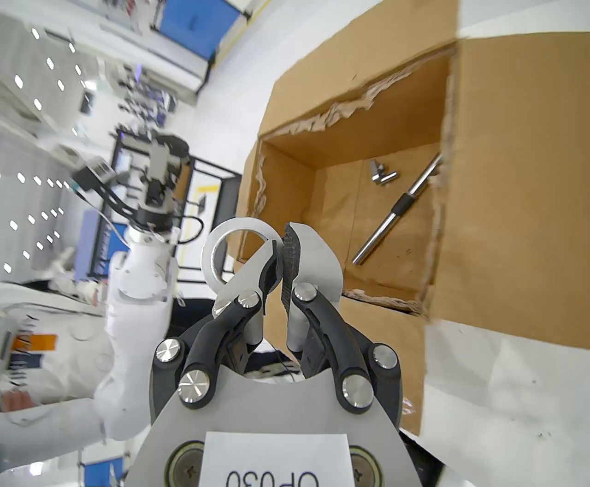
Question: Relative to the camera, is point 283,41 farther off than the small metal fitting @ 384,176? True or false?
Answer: True.

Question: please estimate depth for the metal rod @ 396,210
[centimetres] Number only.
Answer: 32.7

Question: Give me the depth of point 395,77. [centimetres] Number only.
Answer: 21.3

